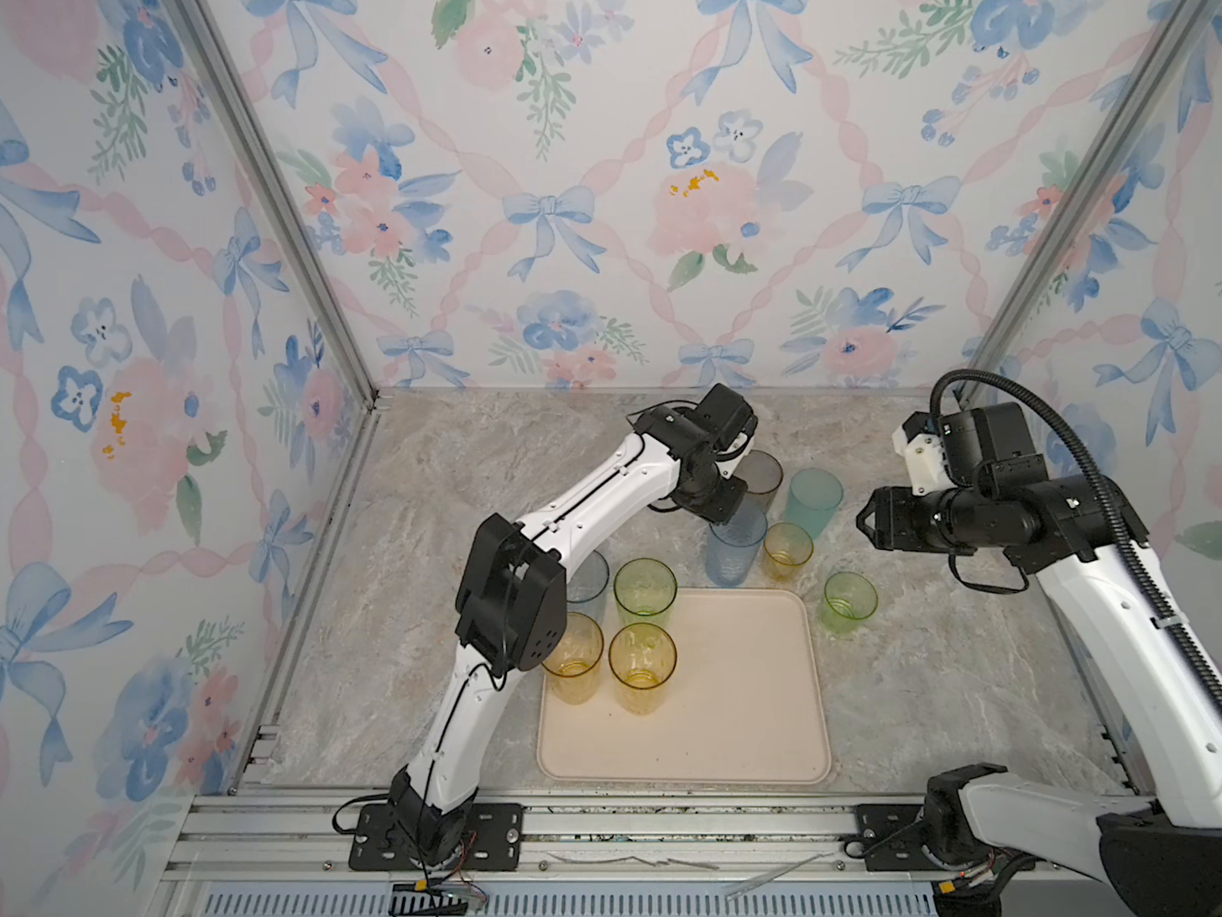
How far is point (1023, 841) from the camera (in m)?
0.575
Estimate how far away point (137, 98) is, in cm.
69.8
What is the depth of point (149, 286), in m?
0.707
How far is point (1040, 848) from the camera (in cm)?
55.6
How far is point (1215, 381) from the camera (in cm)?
75.3
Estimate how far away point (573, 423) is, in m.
1.206
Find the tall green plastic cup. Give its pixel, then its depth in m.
(650, 584), 0.808 m
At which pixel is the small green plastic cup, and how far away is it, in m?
(848, 599), 0.951 m
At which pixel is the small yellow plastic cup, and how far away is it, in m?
(787, 546), 1.002 m
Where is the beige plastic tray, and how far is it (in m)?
(747, 701), 0.868 m
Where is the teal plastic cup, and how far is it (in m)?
(815, 493), 0.970 m
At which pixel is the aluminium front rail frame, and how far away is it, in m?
(629, 859), 0.744 m
